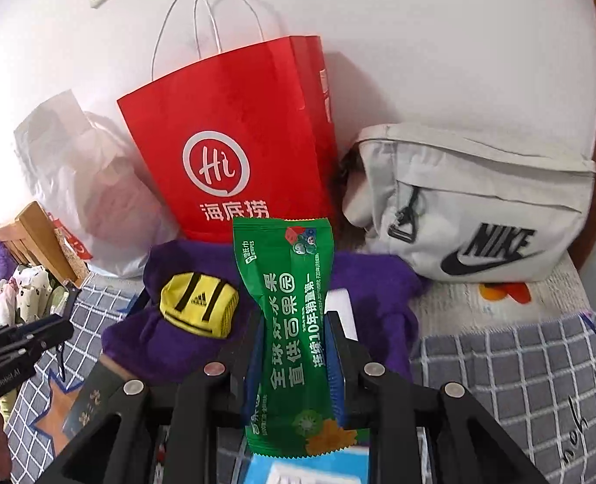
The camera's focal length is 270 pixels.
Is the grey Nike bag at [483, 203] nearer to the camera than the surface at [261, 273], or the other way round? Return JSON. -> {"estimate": "surface at [261, 273]"}
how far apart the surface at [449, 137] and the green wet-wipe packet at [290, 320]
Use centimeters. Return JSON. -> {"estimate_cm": 23.5}
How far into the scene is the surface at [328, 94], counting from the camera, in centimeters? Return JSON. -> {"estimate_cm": 29.2}
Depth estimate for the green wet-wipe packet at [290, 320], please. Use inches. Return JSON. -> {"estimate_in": 4.5}
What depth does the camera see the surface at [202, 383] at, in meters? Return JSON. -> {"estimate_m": 0.065}
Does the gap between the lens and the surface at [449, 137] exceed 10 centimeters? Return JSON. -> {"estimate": true}
